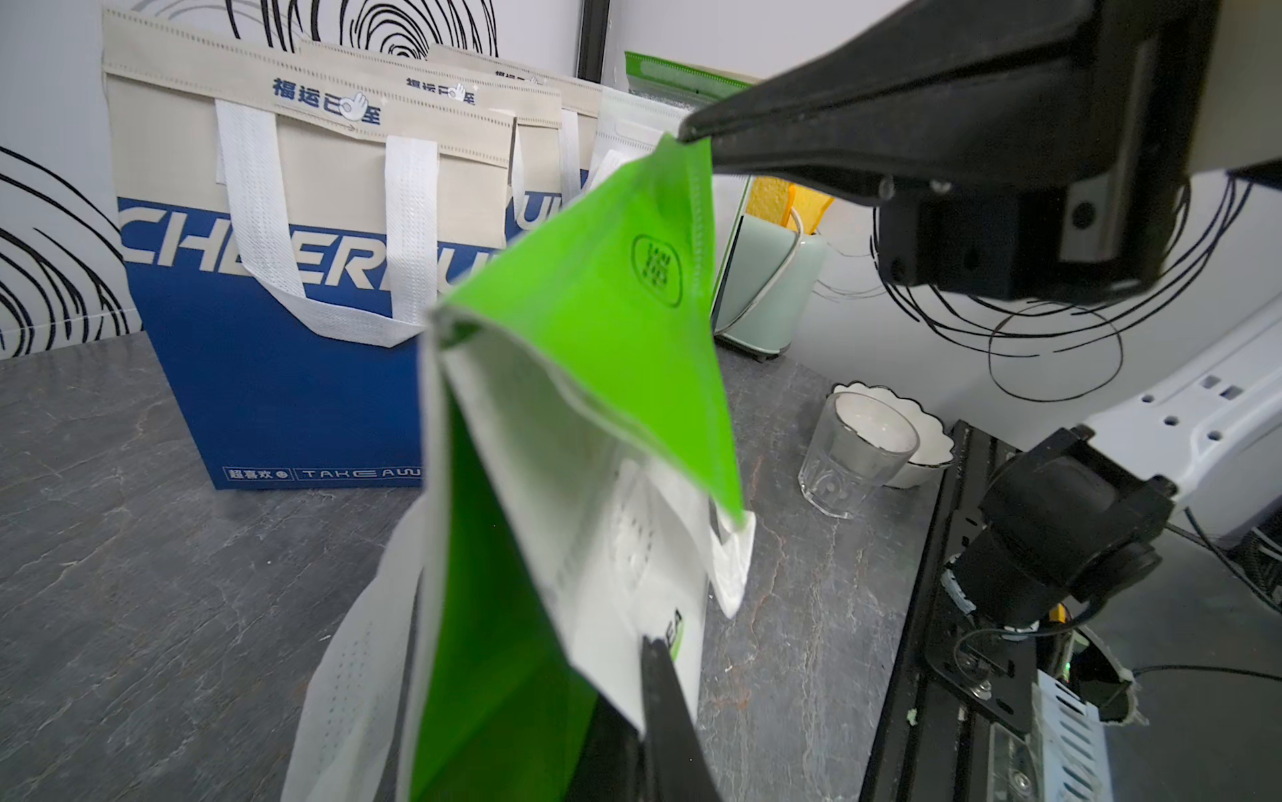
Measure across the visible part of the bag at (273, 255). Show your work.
True size ≈ 27.2 cm
Edges: (220, 487), (319, 59)
Size in pixels = √((319 - 220)² + (487 - 59)²) = 439 px
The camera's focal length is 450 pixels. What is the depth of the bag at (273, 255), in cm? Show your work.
Depth = focal length · true size / size in pixels = 450 · 27.2 / 439 = 27.9 cm
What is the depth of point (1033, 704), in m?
0.320
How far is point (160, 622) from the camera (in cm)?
26.0
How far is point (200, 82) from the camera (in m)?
0.229
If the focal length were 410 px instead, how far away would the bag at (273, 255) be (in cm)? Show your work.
Depth = focal length · true size / size in pixels = 410 · 27.2 / 439 = 25.4 cm
